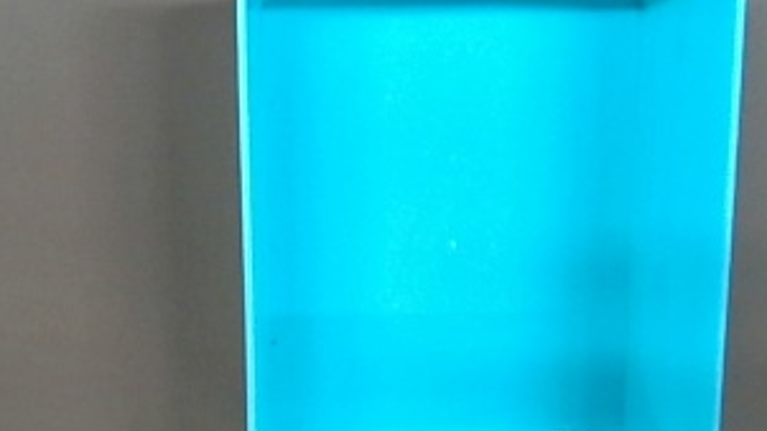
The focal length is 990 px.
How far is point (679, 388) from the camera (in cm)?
51.1
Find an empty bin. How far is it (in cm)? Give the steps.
Position in the image: (470, 230)
Endpoints: (246, 280), (730, 272)
Size in the image = √((730 − 246)² + (280 − 272)²) = 484 px
True size ≈ 25.3 cm
Distance from the camera = focal length × true size ÷ size in the image = 990 × 25.3 ÷ 484 = 51.8 cm
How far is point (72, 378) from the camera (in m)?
0.575
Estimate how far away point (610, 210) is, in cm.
56.0
